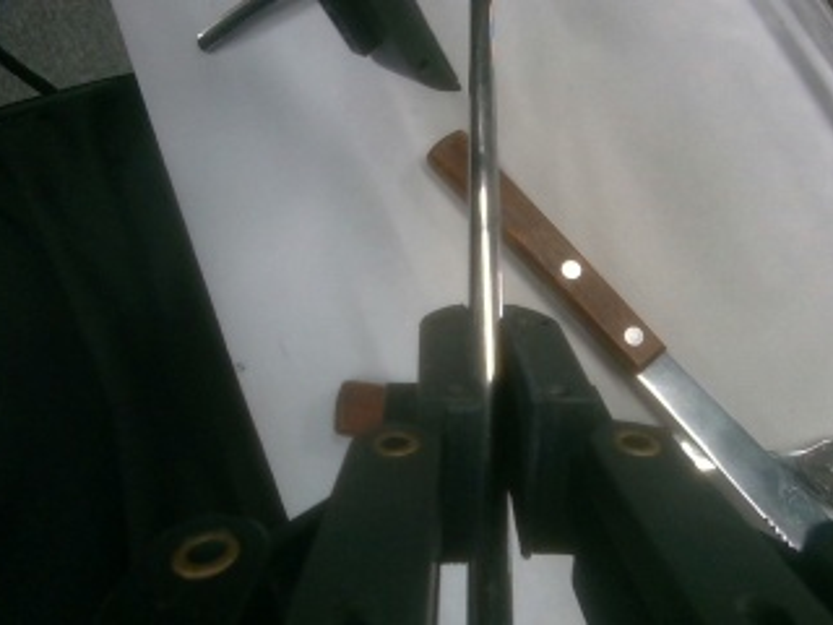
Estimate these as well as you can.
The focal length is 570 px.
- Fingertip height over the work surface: 6.6 cm.
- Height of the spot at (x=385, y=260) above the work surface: 0.0 cm.
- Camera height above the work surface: 17.6 cm.
